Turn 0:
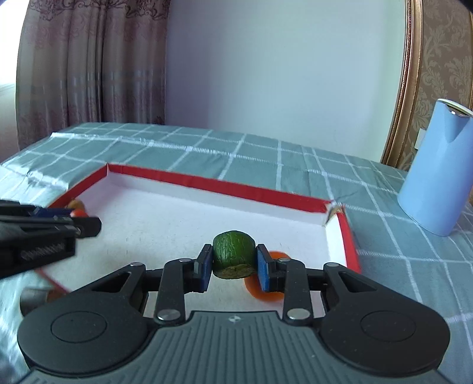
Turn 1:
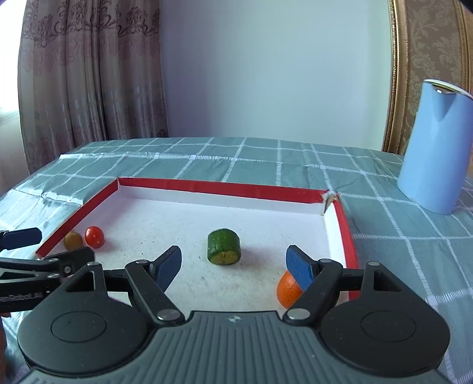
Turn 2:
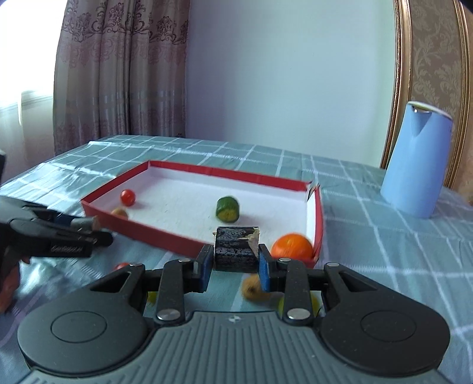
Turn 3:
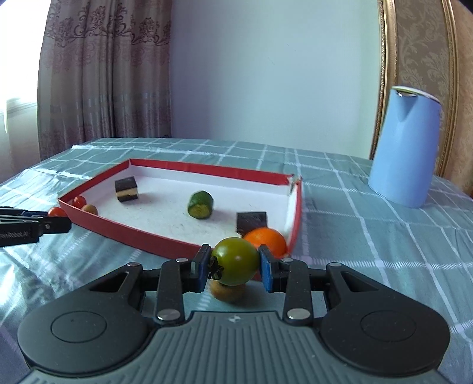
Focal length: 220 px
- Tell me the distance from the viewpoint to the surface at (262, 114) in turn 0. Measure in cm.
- About 103.4cm.
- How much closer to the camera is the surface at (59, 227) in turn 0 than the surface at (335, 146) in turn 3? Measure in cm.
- 89.8cm.
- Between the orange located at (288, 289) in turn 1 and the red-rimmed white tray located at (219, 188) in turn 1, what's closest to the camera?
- The orange.
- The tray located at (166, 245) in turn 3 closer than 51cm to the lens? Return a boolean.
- True
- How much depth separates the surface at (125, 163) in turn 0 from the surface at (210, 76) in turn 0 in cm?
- About 68.4cm.
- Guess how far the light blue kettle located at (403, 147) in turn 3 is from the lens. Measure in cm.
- About 32.4cm.
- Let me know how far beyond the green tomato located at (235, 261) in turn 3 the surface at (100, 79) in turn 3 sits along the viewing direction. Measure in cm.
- About 70.6cm.
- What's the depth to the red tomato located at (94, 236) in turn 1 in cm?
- About 22.2cm.
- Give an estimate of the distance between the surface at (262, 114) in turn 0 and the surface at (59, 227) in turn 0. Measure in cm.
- About 105.5cm.
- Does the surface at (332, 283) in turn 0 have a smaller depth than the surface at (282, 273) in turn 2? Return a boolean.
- True
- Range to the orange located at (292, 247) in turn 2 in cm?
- About 21.2cm.
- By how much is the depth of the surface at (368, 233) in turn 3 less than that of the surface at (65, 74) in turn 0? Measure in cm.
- 35.0cm.
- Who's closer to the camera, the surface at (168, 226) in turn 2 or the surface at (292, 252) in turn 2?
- The surface at (292, 252) in turn 2.
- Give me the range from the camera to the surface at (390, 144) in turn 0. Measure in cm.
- About 71.1cm.
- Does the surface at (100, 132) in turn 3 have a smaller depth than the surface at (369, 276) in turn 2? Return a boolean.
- False
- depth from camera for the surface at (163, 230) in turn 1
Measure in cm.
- About 26.0cm.
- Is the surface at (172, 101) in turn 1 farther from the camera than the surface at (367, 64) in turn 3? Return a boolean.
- True
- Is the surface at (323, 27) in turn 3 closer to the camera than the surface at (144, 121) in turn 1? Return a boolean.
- True
